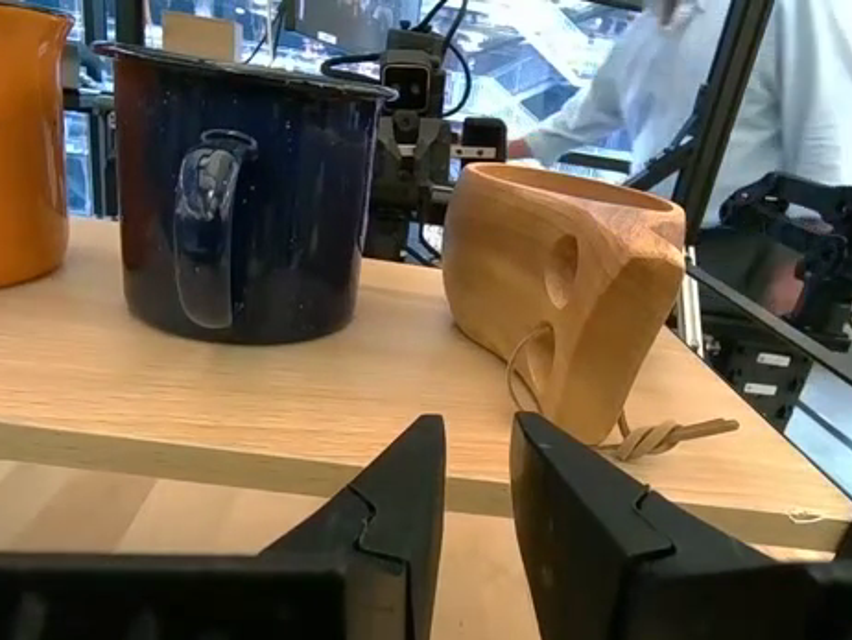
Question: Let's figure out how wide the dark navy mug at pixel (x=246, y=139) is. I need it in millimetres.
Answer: Around 84mm

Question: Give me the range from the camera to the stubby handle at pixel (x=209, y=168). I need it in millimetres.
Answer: Around 164mm

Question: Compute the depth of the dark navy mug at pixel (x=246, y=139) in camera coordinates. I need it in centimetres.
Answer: Around 17.9cm

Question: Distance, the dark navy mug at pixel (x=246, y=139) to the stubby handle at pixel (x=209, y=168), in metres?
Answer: Around 0.021m

